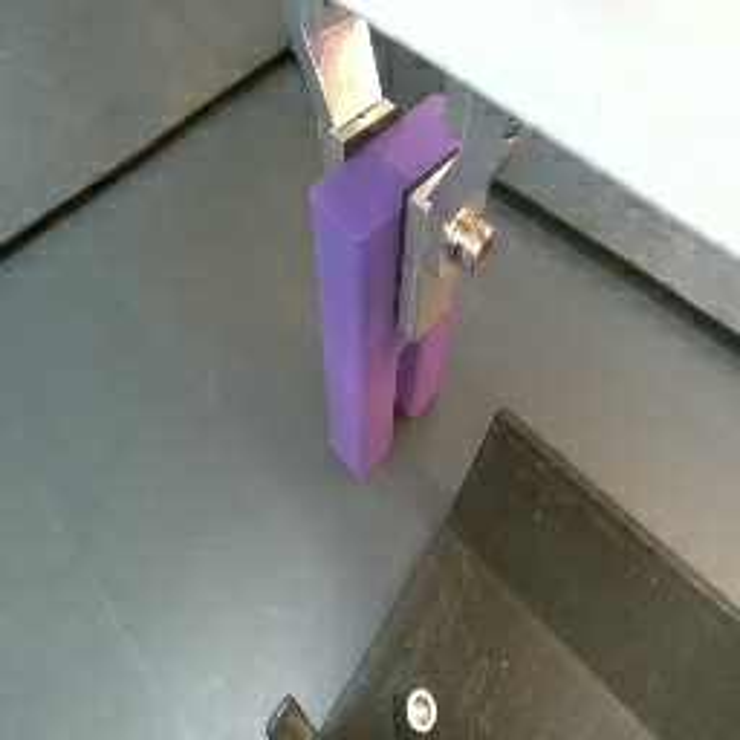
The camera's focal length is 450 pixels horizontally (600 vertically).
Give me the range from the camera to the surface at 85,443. 19.9 cm
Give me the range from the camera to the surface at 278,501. 18.7 cm
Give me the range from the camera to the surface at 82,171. 26.4 cm
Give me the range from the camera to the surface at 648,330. 22.5 cm
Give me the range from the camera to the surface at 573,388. 21.0 cm
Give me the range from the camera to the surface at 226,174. 28.2 cm
